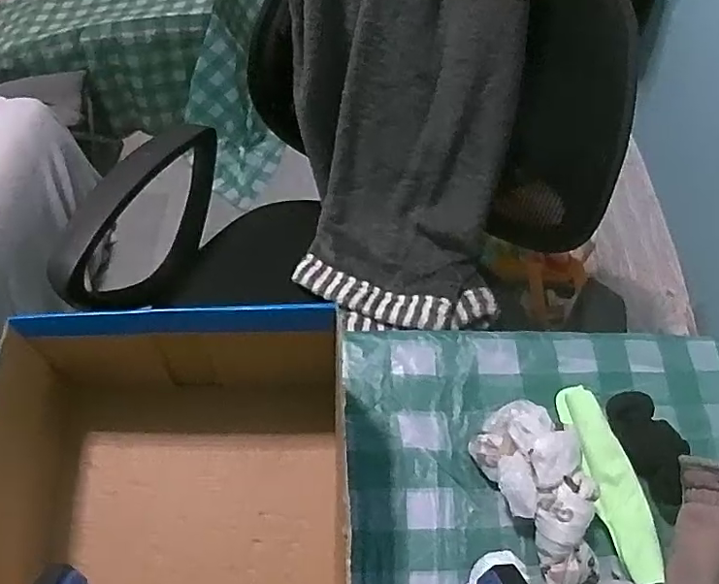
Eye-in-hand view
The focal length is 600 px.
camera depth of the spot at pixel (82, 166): 49.6 inches
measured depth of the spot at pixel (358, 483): 16.2 inches
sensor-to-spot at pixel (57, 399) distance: 16.2 inches
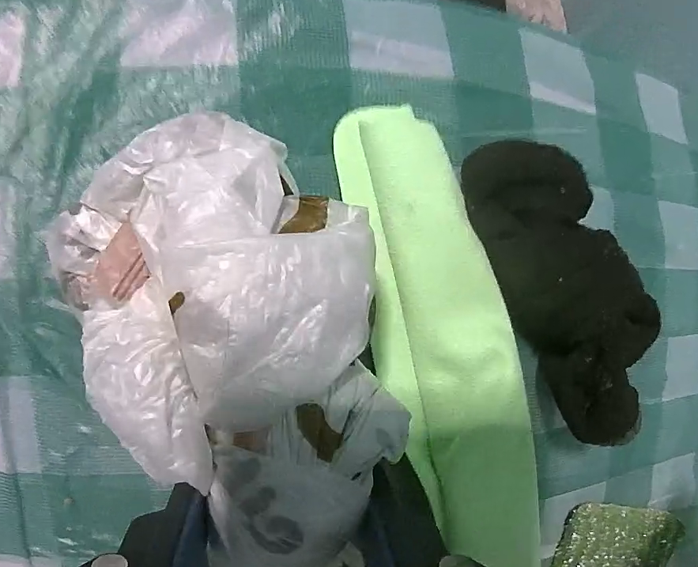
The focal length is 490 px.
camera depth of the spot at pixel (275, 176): 4.0 inches
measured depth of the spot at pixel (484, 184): 5.3 inches
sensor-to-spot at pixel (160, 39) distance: 5.0 inches
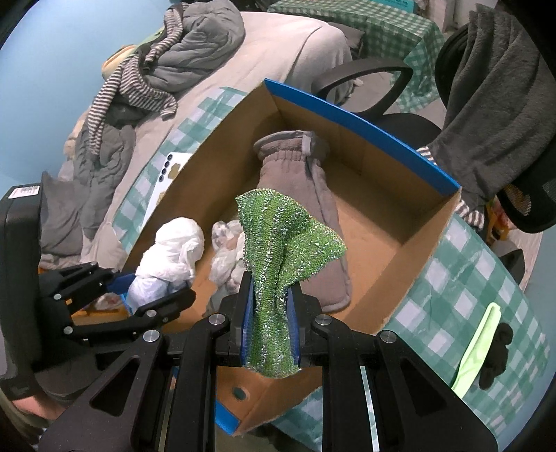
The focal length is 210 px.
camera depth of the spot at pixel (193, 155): 8.1 inches
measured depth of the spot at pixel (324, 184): 9.3 inches
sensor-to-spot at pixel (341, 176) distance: 10.3 inches
